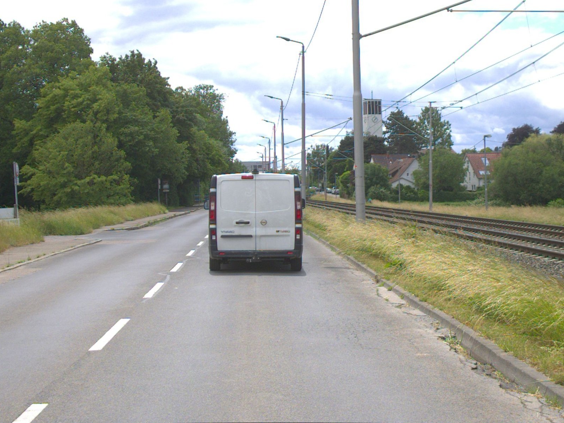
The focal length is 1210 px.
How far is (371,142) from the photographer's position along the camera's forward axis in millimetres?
29567

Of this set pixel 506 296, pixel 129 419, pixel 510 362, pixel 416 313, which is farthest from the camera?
pixel 416 313

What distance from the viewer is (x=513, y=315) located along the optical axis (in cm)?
1278

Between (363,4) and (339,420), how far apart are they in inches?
863

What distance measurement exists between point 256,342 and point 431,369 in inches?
93.7

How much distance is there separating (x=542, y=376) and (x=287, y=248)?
12897 millimetres

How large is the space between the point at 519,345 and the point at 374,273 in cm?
1239

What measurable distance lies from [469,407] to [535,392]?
95cm

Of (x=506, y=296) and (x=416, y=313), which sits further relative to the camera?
(x=416, y=313)

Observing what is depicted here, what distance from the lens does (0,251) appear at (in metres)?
32.0

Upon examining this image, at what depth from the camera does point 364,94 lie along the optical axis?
2944cm

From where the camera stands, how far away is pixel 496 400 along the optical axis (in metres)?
9.22

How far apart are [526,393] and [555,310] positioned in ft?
4.38

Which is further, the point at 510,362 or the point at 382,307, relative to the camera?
the point at 382,307

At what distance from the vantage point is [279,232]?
22647 millimetres

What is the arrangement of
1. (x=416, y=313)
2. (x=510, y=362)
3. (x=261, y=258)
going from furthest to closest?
(x=261, y=258), (x=416, y=313), (x=510, y=362)

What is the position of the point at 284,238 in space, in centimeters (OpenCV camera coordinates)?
(5, 51, 2265)

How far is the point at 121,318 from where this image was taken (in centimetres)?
1512

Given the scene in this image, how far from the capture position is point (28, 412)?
8.57 meters

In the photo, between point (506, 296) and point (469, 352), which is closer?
point (506, 296)

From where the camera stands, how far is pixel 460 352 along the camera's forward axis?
12.3m

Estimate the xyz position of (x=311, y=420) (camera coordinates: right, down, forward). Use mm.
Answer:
(203, 1428, 8332)

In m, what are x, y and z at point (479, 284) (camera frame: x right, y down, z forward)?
(2.07, 0.76, 12.71)
